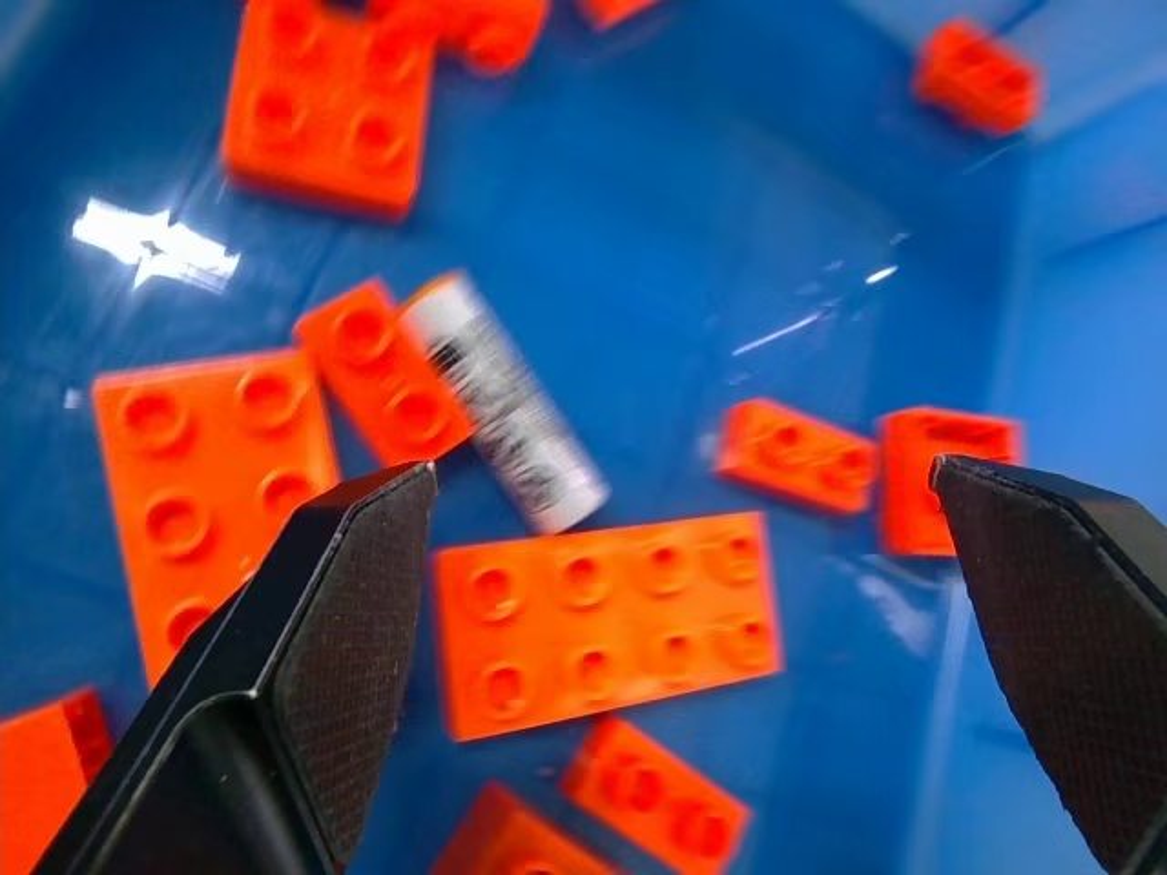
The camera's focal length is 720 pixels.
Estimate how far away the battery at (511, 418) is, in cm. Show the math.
Physical size ≈ 5.1 cm
Opposite edges: (429, 293), (579, 521)
Size in the image = √((579 − 429)² + (521 − 293)²) = 273 px
Distance = focal length × physical size ÷ size in the image = 720 × 5.1 ÷ 273 = 13.5 cm
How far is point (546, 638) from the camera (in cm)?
13.0
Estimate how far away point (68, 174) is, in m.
0.120
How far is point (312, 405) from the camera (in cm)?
11.8
